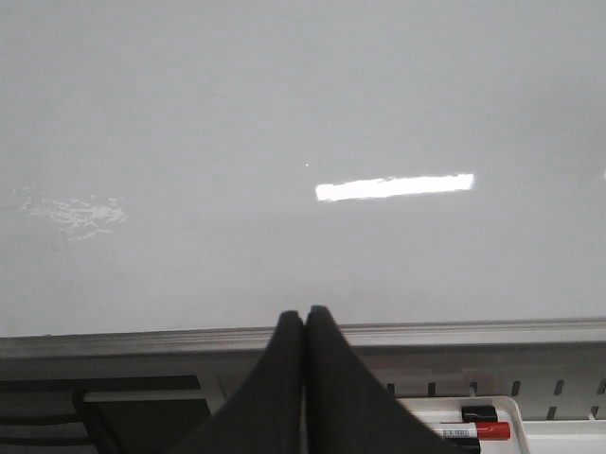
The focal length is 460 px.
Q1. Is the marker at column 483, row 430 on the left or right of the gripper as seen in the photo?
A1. Right.

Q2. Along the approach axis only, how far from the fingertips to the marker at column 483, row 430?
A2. 24.2 cm.

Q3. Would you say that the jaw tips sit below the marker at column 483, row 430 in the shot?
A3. No.

